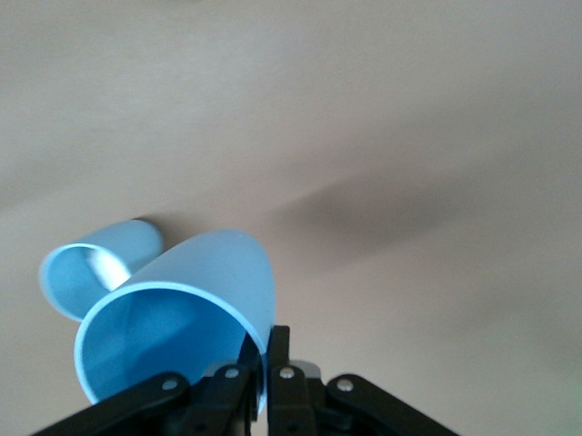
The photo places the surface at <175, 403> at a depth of 10.5 centimetres.
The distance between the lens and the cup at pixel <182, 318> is 20.6 centimetres.
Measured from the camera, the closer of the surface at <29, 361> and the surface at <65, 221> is the surface at <65, 221>.
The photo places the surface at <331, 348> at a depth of 44.4 centimetres.
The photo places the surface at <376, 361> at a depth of 45.0 centimetres.
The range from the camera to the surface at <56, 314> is 43.6 centimetres.
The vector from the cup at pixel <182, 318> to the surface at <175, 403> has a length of 10.6 centimetres.
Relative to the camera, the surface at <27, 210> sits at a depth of 39.3 centimetres.
